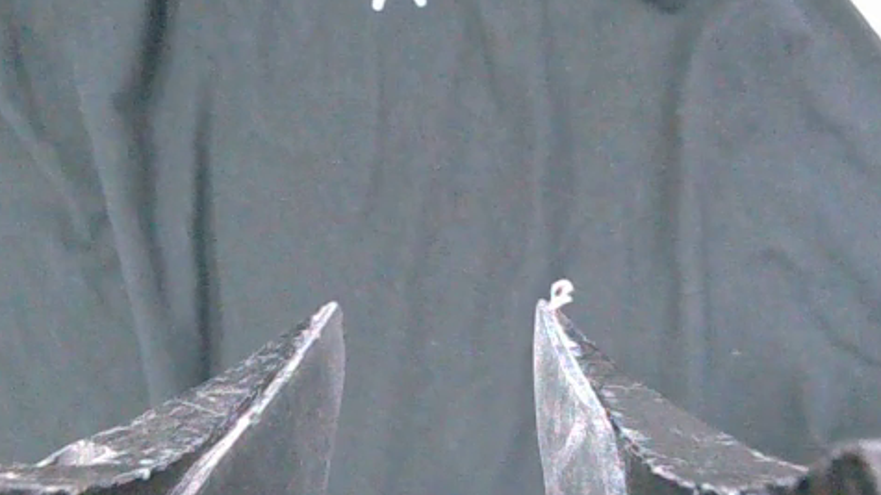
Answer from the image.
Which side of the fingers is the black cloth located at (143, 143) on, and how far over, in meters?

I'd say 0.134 meters left.

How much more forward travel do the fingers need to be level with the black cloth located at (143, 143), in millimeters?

That'd be 150 millimeters.

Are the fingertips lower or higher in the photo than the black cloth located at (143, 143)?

In the photo, the fingertips appear lower than the black cloth located at (143, 143).

